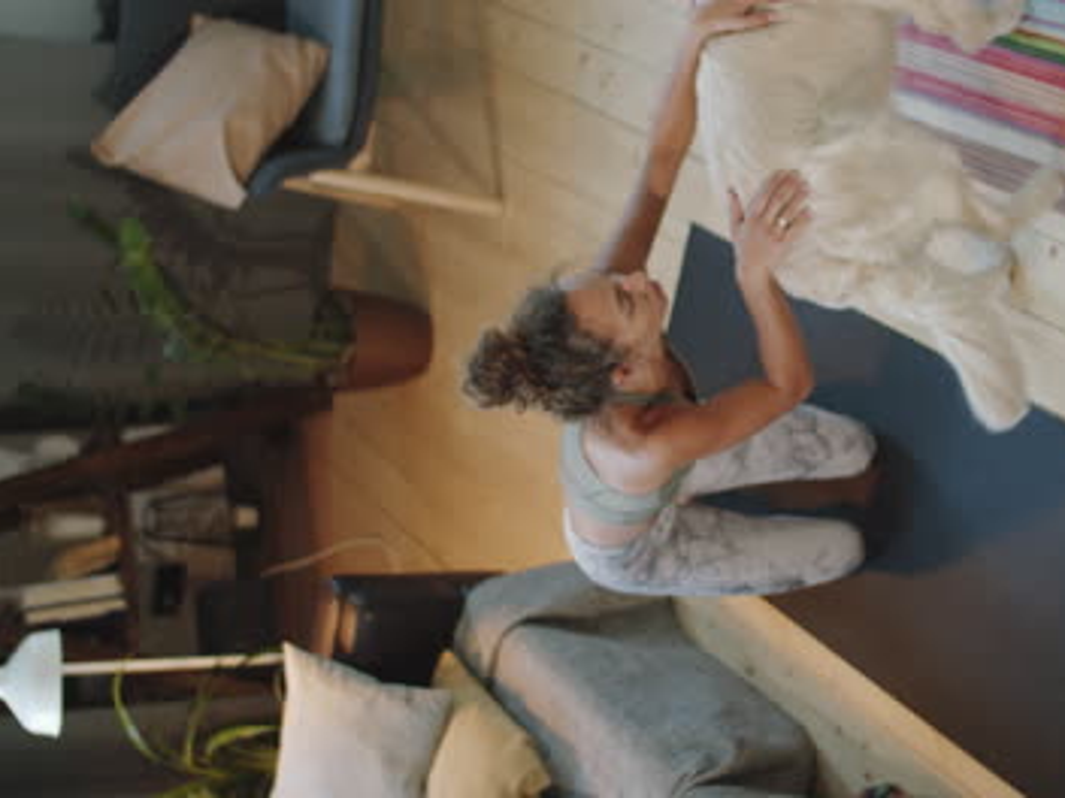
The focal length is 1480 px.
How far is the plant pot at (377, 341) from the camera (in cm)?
390.6
